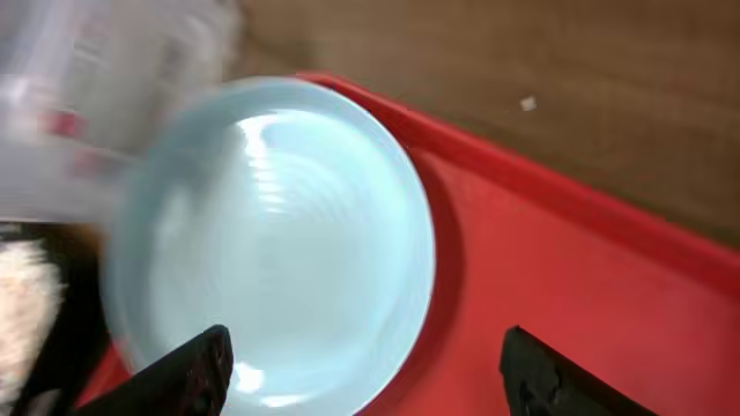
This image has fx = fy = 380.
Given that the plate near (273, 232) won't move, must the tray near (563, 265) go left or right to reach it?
Left

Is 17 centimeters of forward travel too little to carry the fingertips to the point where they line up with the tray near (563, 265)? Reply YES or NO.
NO

